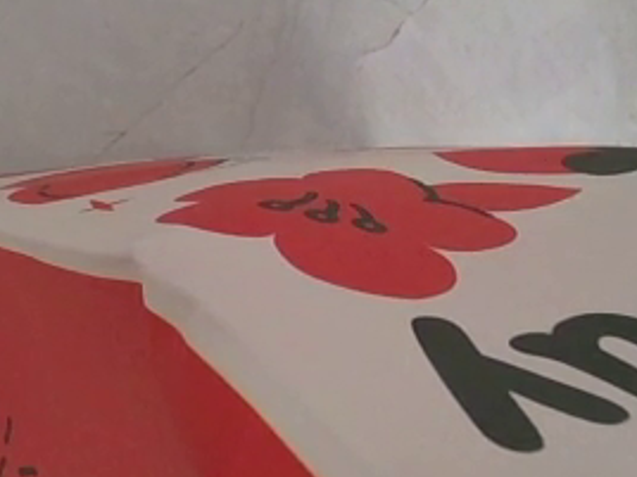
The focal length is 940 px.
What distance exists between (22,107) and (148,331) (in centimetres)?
21.9

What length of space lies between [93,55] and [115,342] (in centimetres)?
22.3

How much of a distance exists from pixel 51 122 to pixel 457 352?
236 mm

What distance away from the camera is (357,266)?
4.14 inches

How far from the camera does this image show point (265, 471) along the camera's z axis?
0.223ft

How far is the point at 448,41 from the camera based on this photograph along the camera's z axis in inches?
15.48

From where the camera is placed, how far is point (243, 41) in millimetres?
333

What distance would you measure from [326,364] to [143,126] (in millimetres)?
246

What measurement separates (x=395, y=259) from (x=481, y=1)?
0.318 metres

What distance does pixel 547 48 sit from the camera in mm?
431

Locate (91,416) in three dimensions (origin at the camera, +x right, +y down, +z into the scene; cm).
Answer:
(-2.5, 2.0, 10.2)

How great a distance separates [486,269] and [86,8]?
22.7cm

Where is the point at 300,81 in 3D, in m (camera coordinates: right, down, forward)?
(-0.007, -0.058, 0.350)

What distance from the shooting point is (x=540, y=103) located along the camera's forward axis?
43.1cm

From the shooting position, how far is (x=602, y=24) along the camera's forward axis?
452 mm

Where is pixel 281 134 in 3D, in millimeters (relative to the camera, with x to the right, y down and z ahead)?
(-14, -39, 347)

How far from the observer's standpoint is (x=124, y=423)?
9.5cm

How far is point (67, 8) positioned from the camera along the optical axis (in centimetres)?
29.2
